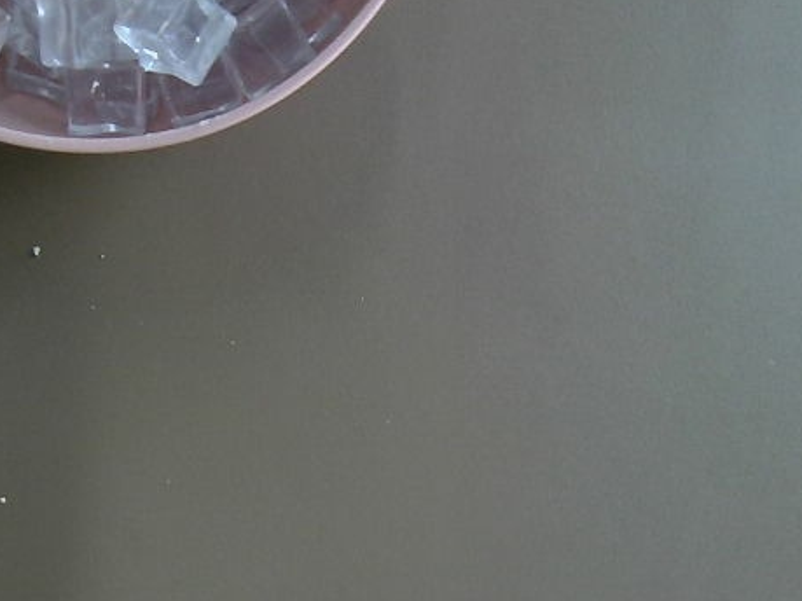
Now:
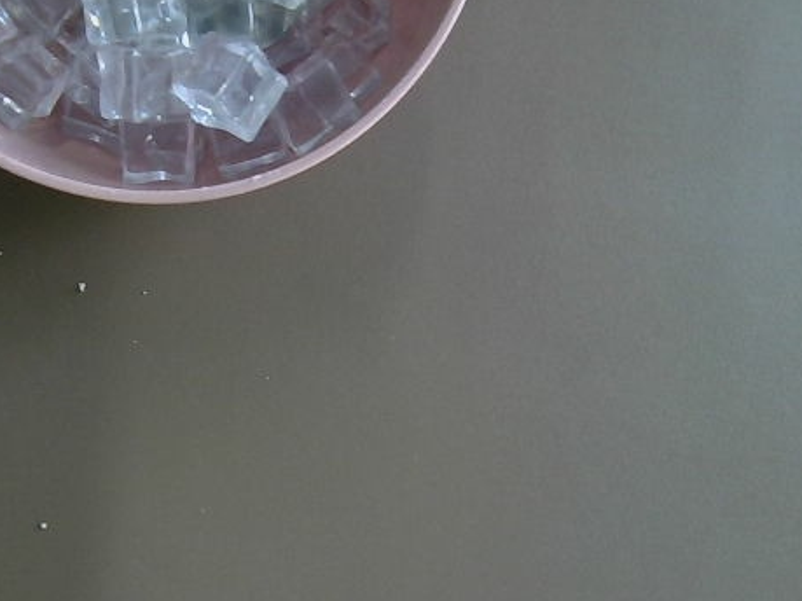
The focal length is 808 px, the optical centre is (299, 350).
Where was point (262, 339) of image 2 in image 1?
[227, 303]
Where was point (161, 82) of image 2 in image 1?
[105, 26]
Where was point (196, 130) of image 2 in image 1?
[146, 79]
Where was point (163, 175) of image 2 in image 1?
[112, 128]
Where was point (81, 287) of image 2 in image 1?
[35, 251]
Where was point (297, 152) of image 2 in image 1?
[251, 98]
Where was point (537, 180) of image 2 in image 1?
[510, 132]
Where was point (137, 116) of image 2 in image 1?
[78, 61]
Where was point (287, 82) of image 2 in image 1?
[236, 22]
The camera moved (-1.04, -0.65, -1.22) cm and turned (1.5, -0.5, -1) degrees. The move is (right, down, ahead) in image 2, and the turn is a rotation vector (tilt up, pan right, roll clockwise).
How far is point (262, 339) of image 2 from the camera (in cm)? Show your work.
Match in image 1: (227, 303)
Lens distortion: small
Corrected for the turn = (227, 303) rotated by (-1.5, 0.5, 1) degrees = (235, 323)
Parallax in x = 235 − 262 = -27 px
Pixels from centre = 235 − 299 = -64 px
Depth = (focal length × move right − pixels from centre × move ahead) / parallax = (808 × (-1.04) − (-64) × (-1.22)) / (-27) = (-840.32 − 78.08) / (-27) = -918.4 / (-27) = 34.0 cm
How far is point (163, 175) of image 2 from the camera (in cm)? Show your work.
Match in image 1: (112, 128)
Lens distortion: small
Corrected for the turn = (112, 128) rotated by (-1.5, 0.5, 1) degrees = (124, 148)
Parallax in x = 124 − 163 = -39 px
Pixels from centre = 124 − 299 = -175 px
Depth = (focal length × move right − pixels from centre × move ahead) / parallax = (808 × (-1.04) − (-175) × (-1.22)) / (-39) = (-840.32 − 213.5) / (-39) = -1053.82 / (-39) = 27.0 cm
